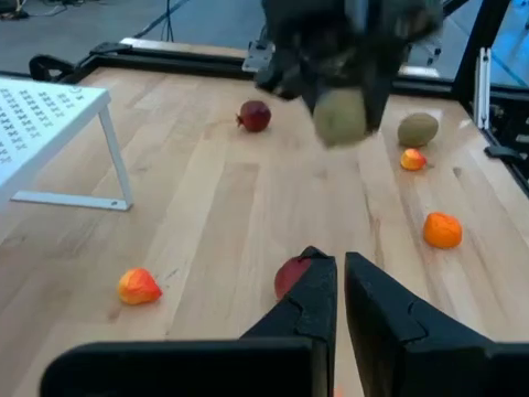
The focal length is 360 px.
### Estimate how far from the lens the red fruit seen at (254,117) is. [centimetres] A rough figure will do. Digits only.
54

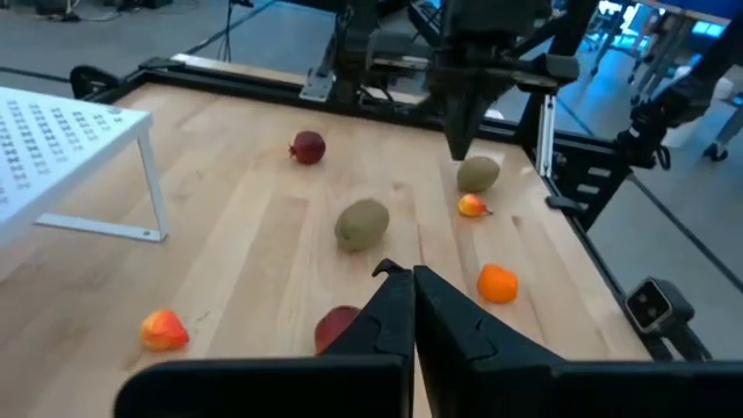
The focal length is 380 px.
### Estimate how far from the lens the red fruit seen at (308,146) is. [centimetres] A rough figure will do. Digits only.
54

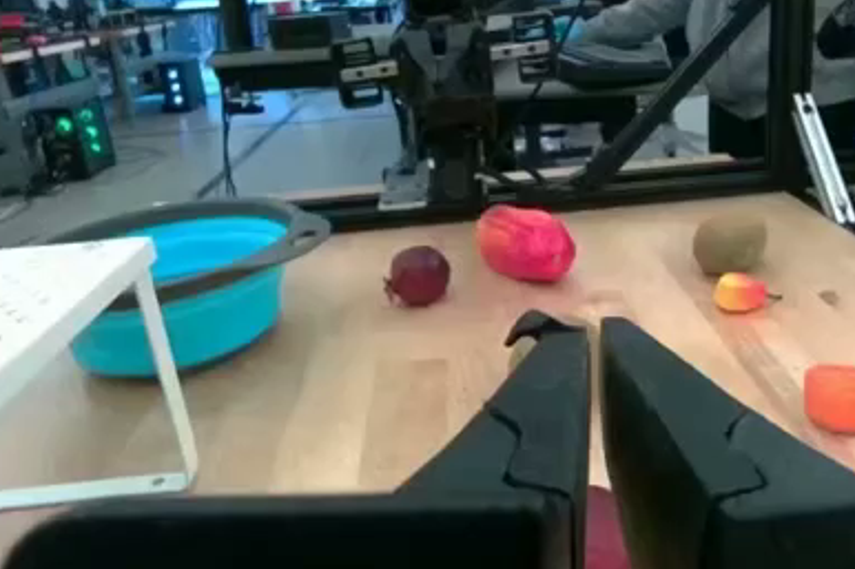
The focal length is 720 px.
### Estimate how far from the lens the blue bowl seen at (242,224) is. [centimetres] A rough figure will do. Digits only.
59

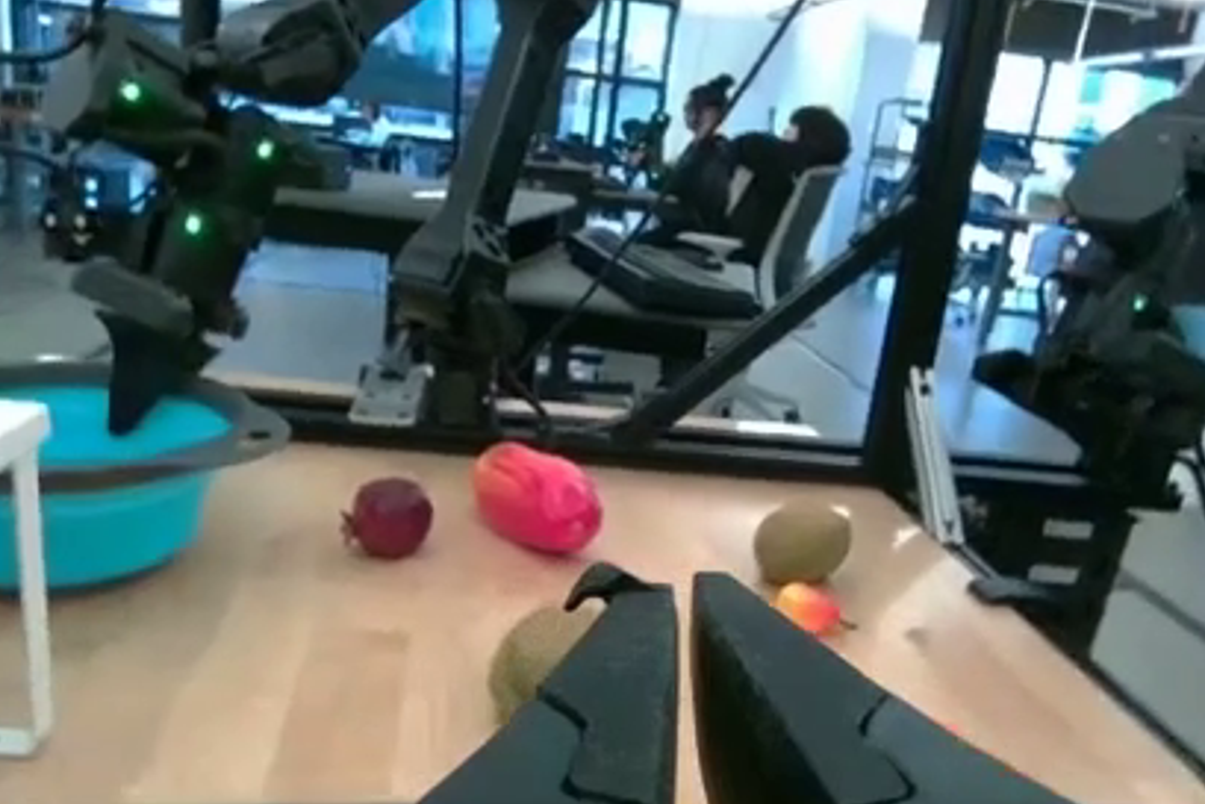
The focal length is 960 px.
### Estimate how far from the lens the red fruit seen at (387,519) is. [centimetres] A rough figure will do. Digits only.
55

